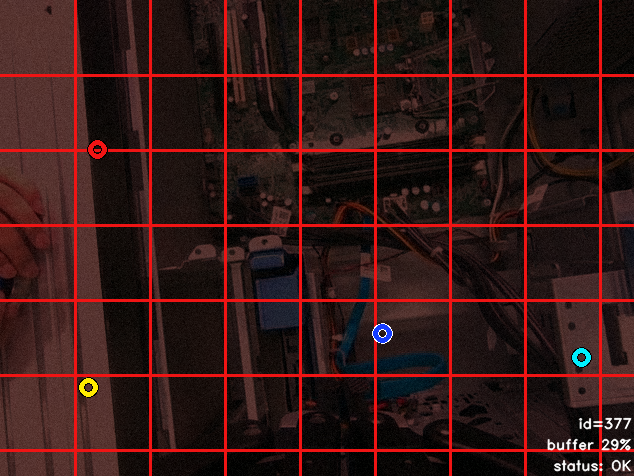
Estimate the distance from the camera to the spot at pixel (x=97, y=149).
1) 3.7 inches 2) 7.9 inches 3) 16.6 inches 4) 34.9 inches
2
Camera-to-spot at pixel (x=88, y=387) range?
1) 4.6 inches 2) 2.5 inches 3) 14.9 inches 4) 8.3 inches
3
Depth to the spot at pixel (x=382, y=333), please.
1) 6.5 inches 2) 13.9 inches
2
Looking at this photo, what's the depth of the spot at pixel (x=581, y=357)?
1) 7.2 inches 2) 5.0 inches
1
